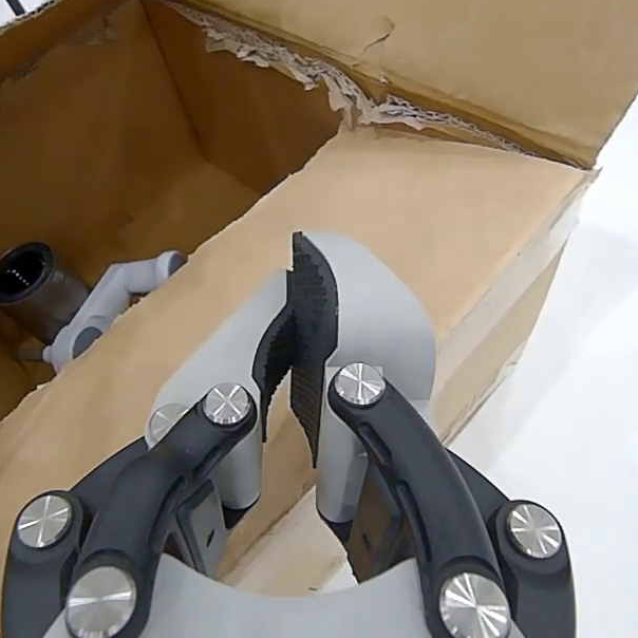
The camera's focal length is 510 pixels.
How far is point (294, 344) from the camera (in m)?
0.112
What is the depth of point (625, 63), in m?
0.172
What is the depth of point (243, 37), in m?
0.268
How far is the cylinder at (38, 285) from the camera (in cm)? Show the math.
Actual size ~ 4.1 cm
Endpoints: (11, 316), (58, 263)
Apparent size = sqrt((58 - 11)**2 + (316 - 263)**2) = 71 px
Depth = focal length * actual size / apparent size = 510 * 4.1 / 71 = 29.5 cm
